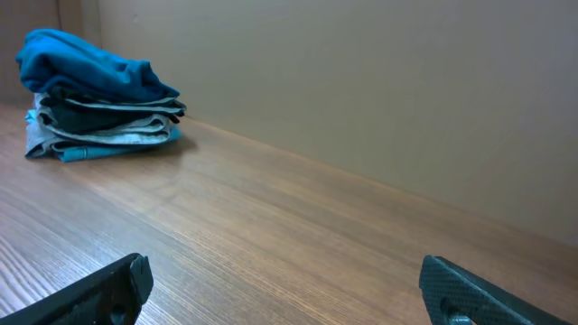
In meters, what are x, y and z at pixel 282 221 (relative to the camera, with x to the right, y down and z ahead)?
(-0.006, 0.091, 0.443)

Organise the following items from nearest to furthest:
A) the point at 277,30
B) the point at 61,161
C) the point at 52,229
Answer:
the point at 52,229, the point at 61,161, the point at 277,30

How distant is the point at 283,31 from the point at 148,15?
415mm

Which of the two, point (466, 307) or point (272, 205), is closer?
point (466, 307)

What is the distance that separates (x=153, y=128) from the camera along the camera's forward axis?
0.56 metres

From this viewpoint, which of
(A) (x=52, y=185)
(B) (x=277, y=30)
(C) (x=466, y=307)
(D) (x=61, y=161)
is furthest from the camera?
(B) (x=277, y=30)

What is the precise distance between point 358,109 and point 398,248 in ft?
0.93

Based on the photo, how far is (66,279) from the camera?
29.9cm

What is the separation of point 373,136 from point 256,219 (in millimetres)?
299

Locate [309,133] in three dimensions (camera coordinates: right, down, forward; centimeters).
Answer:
(5.1, -6.3, 65.9)

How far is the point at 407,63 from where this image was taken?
0.52m

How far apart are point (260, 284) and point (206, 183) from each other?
0.23 meters

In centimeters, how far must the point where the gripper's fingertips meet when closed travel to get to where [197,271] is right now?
27.4

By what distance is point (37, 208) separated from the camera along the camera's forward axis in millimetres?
389

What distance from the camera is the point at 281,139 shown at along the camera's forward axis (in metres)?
0.70

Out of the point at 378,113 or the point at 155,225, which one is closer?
the point at 155,225

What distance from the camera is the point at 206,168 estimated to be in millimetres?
563

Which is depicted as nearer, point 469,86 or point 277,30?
point 469,86

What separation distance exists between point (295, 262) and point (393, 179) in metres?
0.32

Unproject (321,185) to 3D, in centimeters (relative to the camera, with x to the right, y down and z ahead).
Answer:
(6.9, 4.7, 56.8)

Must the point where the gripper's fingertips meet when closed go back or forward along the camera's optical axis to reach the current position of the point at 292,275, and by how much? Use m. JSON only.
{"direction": "forward", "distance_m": 0.252}

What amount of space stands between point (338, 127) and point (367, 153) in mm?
80

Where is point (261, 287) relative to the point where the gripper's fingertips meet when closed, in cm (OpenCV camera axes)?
(-2.8, 10.6, 23.1)

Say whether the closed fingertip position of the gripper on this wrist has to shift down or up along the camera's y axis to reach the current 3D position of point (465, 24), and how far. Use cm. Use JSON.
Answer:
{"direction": "up", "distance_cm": 25.0}

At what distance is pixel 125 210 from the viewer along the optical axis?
1.353 feet

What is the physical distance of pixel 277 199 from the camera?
0.50m

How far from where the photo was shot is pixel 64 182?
452 millimetres
